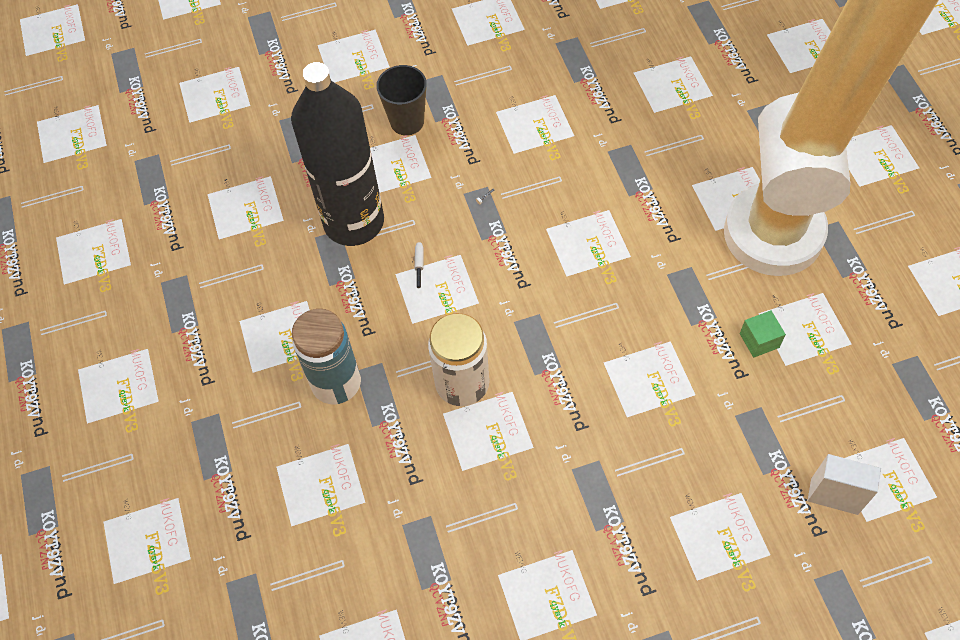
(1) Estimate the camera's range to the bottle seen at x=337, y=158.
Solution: ~1.33 m.
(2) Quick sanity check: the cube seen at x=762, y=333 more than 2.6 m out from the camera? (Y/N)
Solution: N.
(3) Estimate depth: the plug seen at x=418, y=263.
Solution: ~1.48 m.
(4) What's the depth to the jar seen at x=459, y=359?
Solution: ~1.27 m.
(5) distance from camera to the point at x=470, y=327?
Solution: ~1.29 m.
